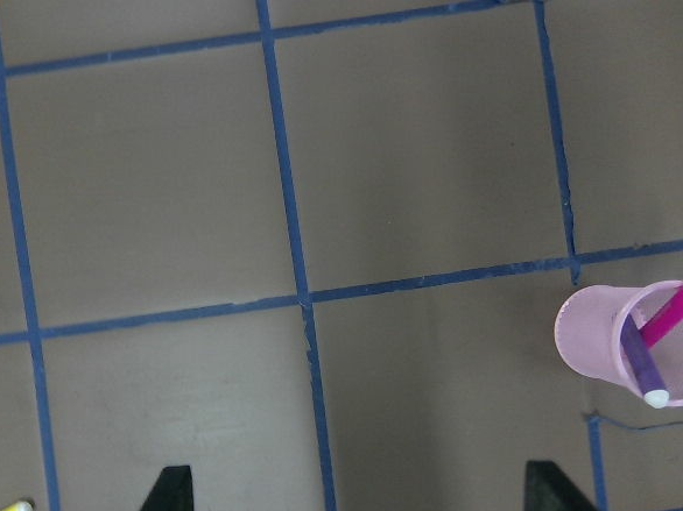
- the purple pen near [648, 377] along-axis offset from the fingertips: 22 centimetres
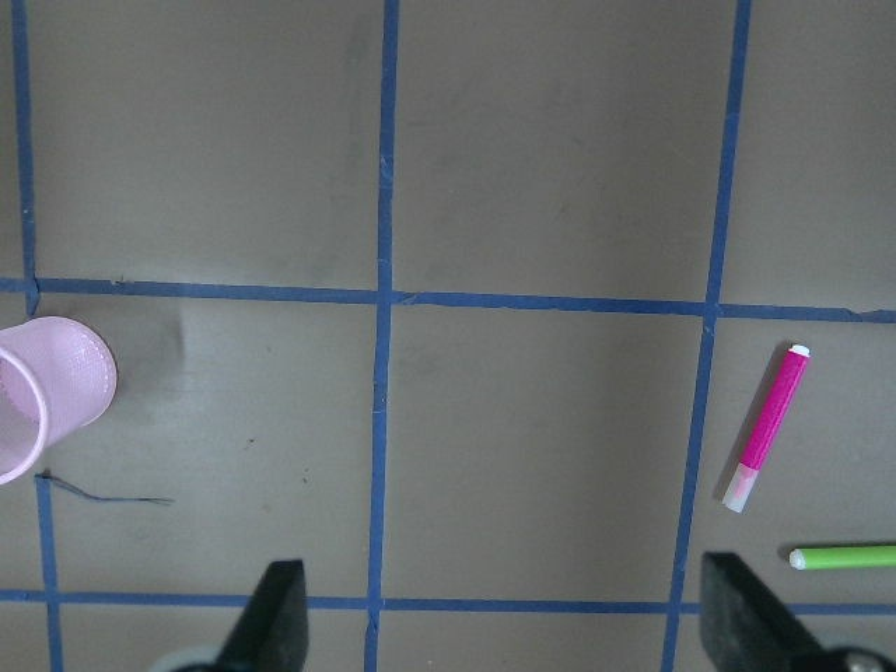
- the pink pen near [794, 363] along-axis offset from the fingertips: 27 centimetres
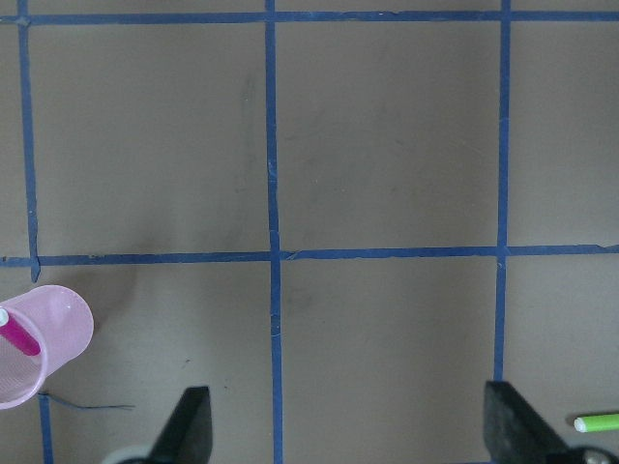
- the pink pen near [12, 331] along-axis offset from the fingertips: 21 centimetres
